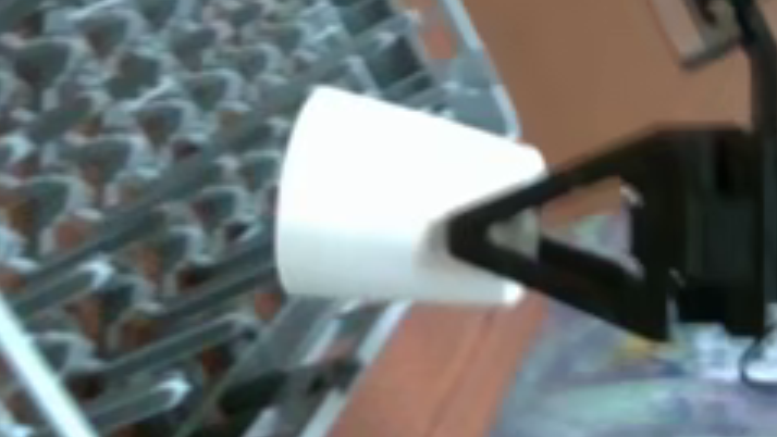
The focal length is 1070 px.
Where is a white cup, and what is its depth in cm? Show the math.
Pixel: (386, 167)
Opposite edges: (389, 299), (423, 113)
Span in pixels = √((423 - 389)² + (299 - 113)²) = 189 px
Physical span ≈ 6.5 cm
Depth = focal length × physical span / span in pixels = 1070 × 6.5 / 189 = 36.8 cm
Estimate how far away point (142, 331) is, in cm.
51.4
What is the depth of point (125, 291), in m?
0.500
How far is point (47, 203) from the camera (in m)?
0.483
